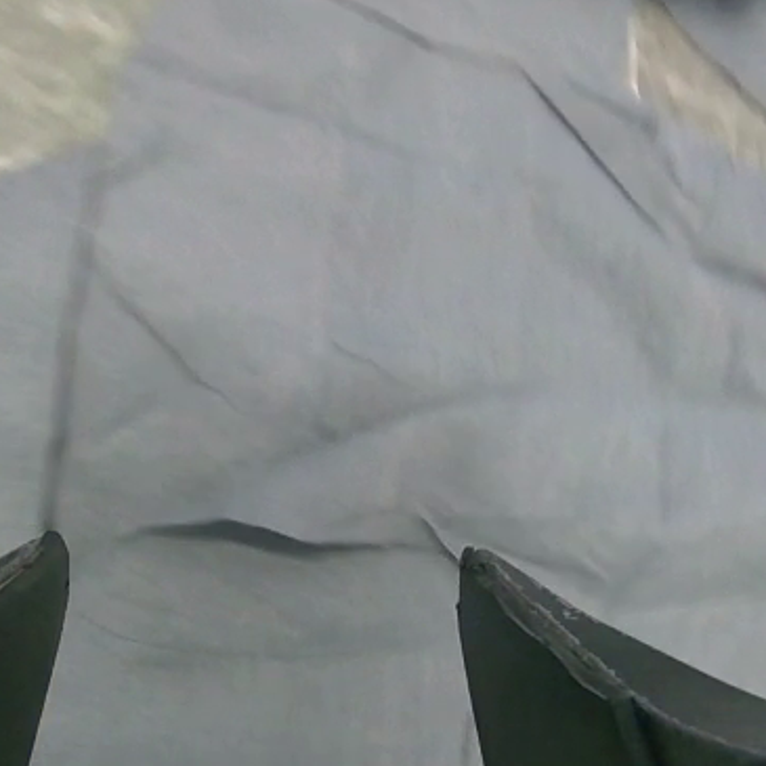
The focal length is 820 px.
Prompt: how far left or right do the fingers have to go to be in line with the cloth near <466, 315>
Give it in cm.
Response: 7.8 to the right

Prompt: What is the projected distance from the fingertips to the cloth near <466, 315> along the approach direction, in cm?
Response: 19.3

